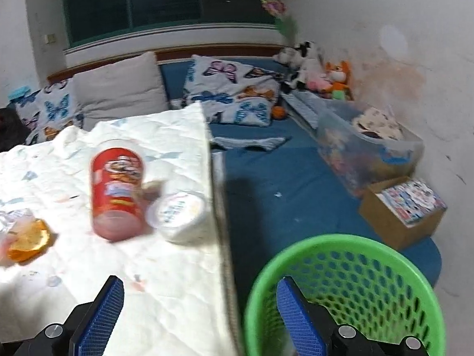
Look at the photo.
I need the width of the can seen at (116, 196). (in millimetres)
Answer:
Roughly 61 millimetres.
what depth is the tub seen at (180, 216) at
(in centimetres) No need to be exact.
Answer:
It's roughly 28 centimetres from the lens.
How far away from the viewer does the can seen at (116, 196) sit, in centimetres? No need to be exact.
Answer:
Roughly 27 centimetres from the viewpoint.
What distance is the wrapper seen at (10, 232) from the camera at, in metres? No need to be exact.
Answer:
That's 0.26 metres.
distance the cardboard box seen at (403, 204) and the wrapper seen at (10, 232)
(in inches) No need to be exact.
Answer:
roughly 38 inches
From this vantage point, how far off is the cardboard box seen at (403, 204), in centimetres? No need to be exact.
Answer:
62 centimetres from the camera.
